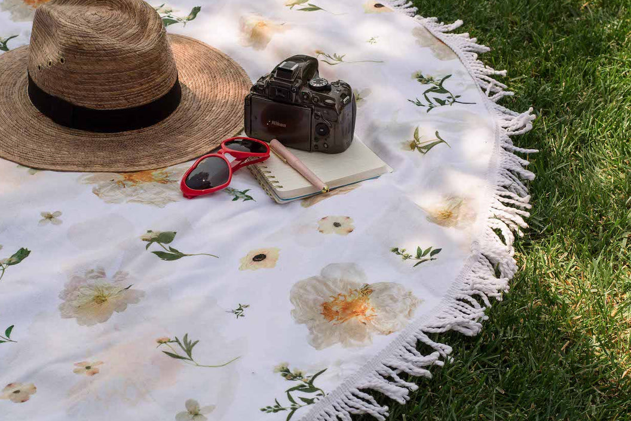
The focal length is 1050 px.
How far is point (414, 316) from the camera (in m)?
1.143
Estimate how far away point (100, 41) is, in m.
1.248
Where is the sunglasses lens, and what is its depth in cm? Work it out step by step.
Location: (208, 174)
Edge pixels: (186, 185), (228, 165)
Size in the image = √((228 - 186)² + (185 - 165)²) = 47 px
Actual size ≈ 5.6 cm
Distance from the camera = focal length · actual size / size in the image = 1050 · 5.6 / 47 = 125.1 cm
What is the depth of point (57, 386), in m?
1.067
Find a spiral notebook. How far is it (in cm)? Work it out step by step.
Location: (322, 167)
Edge pixels: (257, 180), (386, 164)
Size in the image = √((386 - 257)² + (180 - 164)²) = 130 px
Actual size ≈ 16.1 cm
Distance from the camera = focal length · actual size / size in the image = 1050 · 16.1 / 130 = 130.0 cm
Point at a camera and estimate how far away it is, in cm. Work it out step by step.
Location: (301, 108)
Edge pixels: (248, 94), (354, 122)
Size in the image = √((354 - 248)² + (122 - 94)²) = 110 px
Actual size ≈ 13.6 cm
Distance from the camera = focal length · actual size / size in the image = 1050 · 13.6 / 110 = 129.8 cm
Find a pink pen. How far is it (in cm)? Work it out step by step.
Location: (297, 165)
Edge pixels: (270, 140), (327, 191)
Size in the image = √((327 - 270)² + (191 - 140)²) = 76 px
Actual size ≈ 9.3 cm
Distance from the camera = focal length · actual size / size in the image = 1050 · 9.3 / 76 = 128.5 cm
